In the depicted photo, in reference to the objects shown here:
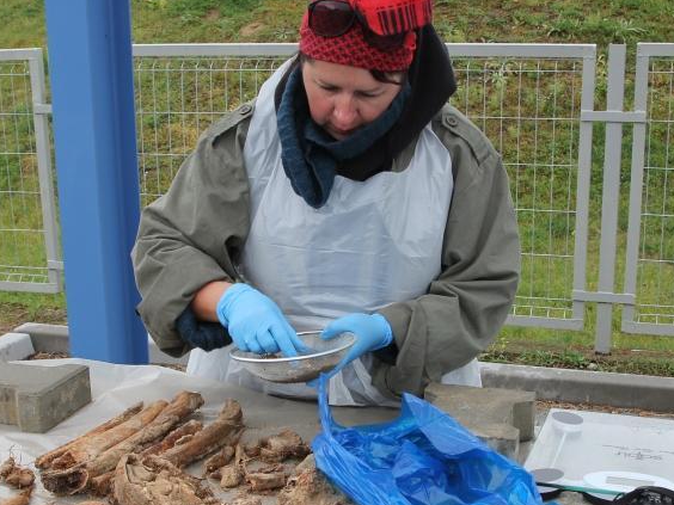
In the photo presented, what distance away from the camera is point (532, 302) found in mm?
5139

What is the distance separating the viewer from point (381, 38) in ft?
6.68

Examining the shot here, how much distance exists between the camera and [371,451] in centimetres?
200

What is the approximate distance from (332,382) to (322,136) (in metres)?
0.60

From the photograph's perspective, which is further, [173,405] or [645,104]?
[645,104]

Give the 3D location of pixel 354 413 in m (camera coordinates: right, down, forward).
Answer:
(0.04, 0.37, 2.38)

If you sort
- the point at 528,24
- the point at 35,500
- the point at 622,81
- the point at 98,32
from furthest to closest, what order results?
1. the point at 528,24
2. the point at 622,81
3. the point at 98,32
4. the point at 35,500

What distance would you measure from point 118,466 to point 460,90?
405 centimetres

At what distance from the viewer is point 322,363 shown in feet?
6.48

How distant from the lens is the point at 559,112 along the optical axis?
5.96 meters

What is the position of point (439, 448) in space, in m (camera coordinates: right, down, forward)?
(0.19, 0.37, 1.93)

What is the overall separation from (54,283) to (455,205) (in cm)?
391

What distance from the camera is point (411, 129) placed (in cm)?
225

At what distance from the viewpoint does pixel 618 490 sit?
6.49 feet

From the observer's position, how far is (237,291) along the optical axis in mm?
2150

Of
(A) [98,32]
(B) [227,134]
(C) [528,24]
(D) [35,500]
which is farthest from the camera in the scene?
(C) [528,24]

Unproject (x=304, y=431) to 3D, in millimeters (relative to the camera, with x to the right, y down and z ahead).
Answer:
(-73, 401, 2300)

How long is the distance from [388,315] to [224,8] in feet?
30.6

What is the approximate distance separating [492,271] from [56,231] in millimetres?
3948

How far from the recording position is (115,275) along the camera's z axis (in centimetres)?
317

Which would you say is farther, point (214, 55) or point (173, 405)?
point (214, 55)

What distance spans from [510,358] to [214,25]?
6539 mm

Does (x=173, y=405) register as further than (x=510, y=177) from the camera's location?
No
